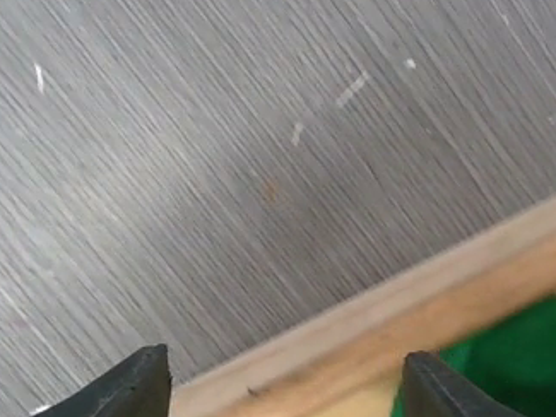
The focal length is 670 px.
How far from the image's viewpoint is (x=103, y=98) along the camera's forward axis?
0.826 feet

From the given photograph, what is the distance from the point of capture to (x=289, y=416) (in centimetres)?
20.9

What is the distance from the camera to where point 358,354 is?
0.211 m

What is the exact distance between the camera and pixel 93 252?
25.3cm

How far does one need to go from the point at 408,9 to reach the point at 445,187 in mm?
69

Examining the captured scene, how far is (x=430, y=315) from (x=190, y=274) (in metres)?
0.094

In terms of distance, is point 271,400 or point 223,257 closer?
point 271,400

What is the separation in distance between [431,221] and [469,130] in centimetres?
3.8

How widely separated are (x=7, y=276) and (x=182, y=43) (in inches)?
4.23

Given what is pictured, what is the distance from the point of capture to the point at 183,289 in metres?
0.257

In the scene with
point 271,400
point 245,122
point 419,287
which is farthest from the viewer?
point 245,122

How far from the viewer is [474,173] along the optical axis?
0.877ft

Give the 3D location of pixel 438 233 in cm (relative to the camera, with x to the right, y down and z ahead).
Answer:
(6.4, 1.0, 26.7)

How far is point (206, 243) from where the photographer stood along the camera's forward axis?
0.258 metres

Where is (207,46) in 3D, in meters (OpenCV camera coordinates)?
(-0.026, -0.059, 0.255)

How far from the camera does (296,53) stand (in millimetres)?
258

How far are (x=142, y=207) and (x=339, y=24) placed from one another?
0.330 ft

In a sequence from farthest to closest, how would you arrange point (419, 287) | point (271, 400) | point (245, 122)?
point (245, 122) → point (419, 287) → point (271, 400)

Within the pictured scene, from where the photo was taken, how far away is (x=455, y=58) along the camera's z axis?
0.868 ft

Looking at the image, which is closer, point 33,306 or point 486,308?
point 486,308

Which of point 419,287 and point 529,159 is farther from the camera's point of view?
point 529,159

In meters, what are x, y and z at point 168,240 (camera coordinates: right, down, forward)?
(-0.041, 0.012, 0.256)

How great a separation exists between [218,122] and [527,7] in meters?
0.128
